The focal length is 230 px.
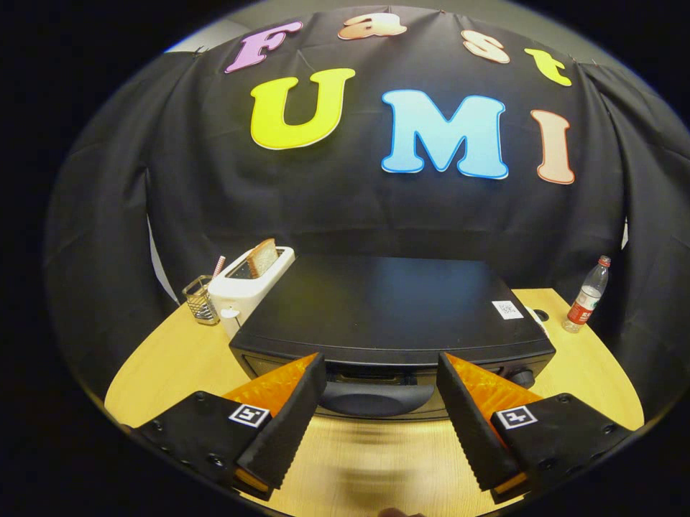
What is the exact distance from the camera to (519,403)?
56 mm

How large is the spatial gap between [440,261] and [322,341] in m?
0.247

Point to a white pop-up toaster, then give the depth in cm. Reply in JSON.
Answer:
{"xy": [249, 283], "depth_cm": 34.2}

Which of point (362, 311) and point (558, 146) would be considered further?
point (558, 146)

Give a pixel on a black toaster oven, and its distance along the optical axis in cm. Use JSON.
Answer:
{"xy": [389, 309], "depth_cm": 24.0}

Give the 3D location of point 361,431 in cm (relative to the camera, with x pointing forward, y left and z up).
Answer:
(22.1, -0.5, -26.3)

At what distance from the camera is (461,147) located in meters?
0.500

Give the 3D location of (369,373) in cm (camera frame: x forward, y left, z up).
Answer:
(17.0, -1.6, -11.0)

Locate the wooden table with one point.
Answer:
(159,367)

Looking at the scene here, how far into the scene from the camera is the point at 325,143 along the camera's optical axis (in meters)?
0.558

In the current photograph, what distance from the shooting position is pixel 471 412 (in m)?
0.064

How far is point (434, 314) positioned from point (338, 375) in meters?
0.122

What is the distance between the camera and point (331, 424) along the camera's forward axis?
23.5cm

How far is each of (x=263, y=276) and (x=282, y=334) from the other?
0.174 m

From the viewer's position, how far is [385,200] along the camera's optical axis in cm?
59.5

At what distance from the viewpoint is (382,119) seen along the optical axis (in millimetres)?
508

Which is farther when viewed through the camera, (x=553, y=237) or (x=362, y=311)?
(x=553, y=237)

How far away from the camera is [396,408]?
133 mm

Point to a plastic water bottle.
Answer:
[588, 294]

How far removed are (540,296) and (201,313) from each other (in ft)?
3.128

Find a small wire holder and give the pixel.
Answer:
[200,300]

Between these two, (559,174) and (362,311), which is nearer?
(362,311)
